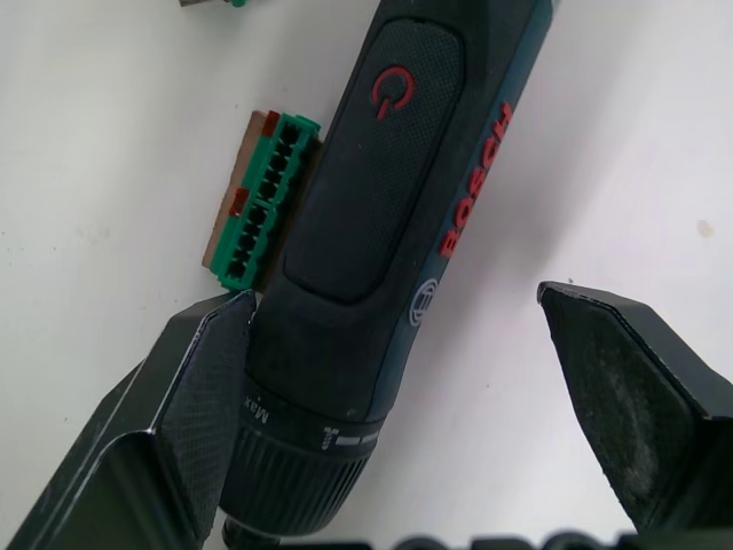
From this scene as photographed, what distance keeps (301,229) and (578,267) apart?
0.073 meters

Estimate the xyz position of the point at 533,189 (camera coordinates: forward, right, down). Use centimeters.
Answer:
(11.4, 4.2, -2.1)

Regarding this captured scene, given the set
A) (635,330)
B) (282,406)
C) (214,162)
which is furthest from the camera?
(214,162)

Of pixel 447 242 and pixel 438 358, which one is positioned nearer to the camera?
pixel 447 242

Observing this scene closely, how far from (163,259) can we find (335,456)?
0.235 ft

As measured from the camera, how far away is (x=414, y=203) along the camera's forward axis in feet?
0.278

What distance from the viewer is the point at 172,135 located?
11.9 cm

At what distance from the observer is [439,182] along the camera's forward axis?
0.084 m

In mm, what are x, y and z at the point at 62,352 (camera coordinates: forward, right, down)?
(128, -88, 23)

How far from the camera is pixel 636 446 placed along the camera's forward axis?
6.9cm

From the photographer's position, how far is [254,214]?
0.112 m

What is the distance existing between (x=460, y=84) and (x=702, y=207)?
0.079 metres

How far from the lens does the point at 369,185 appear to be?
87mm

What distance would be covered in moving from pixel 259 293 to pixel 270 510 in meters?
0.050

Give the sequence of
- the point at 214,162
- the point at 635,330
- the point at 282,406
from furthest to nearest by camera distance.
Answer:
the point at 214,162 → the point at 282,406 → the point at 635,330

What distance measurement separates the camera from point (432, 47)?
0.271 feet

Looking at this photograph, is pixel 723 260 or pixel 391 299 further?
pixel 723 260

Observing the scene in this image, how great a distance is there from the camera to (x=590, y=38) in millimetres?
108

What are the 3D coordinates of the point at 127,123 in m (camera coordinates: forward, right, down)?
(0.119, -0.064, -0.040)

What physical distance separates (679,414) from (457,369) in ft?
0.201

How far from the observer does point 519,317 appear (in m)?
0.117

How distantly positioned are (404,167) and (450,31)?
0.086 feet

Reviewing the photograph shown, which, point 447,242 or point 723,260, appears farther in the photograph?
point 723,260
